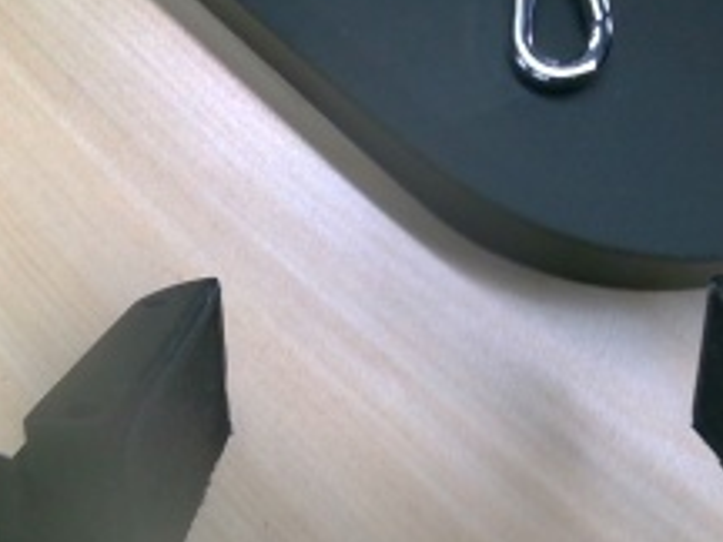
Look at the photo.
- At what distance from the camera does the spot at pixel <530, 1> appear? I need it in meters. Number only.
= 0.173
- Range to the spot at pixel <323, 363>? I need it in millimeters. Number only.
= 160
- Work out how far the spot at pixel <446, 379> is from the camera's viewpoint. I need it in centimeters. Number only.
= 15.7
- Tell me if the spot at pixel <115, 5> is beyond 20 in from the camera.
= No.
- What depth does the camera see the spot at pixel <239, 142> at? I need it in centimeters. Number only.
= 17.5
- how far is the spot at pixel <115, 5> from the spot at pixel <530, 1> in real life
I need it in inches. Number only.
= 4.1
